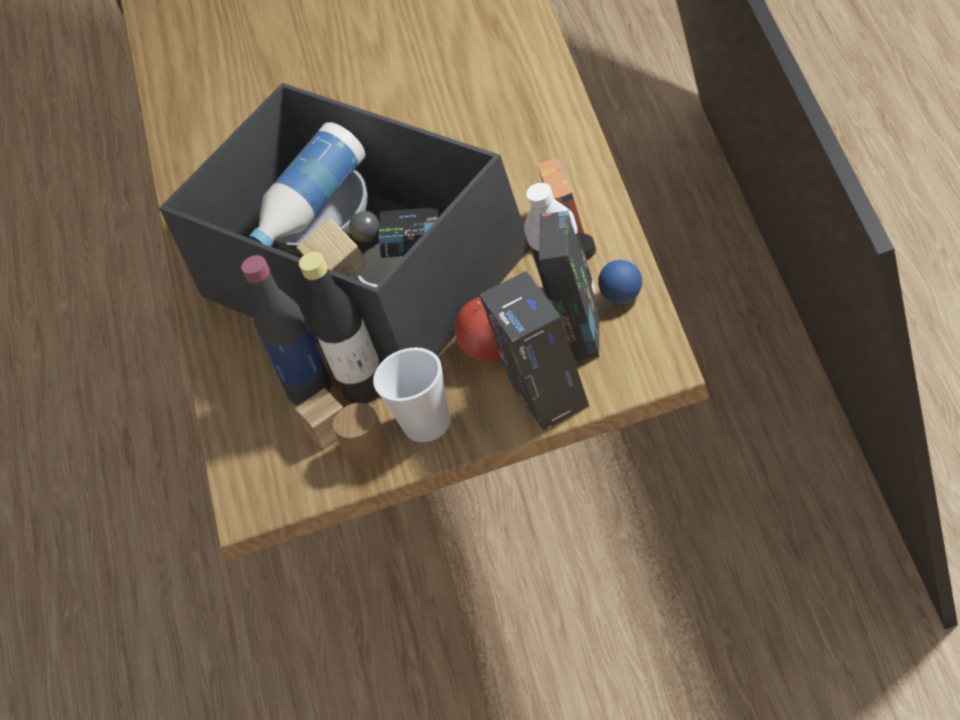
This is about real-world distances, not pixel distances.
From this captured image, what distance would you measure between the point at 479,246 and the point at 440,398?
0.783 feet

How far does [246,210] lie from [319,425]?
0.42m

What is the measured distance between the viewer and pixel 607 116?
4.18 m

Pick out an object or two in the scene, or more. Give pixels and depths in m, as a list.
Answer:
- bottle [285, 335]: 2.884 m
- ball [363, 226]: 2.981 m

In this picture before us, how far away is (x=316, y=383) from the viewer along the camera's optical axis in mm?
2957

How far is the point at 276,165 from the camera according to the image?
319.5 centimetres

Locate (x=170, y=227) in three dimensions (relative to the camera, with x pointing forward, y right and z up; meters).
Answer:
(3.068, -0.407, 0.174)

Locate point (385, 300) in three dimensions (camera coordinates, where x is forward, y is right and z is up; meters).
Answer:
(2.856, -0.116, 0.073)

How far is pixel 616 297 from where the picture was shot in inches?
115.33

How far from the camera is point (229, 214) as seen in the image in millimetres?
3151

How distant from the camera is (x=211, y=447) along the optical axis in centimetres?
297.0

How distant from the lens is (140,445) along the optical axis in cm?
391.2

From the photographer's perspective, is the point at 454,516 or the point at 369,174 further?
the point at 454,516

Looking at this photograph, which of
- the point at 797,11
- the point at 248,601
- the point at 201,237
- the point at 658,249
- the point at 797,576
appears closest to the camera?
the point at 201,237

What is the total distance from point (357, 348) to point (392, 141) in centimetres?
33.6

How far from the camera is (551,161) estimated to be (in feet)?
10.03

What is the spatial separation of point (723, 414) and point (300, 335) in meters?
0.96

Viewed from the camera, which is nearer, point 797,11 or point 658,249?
point 658,249
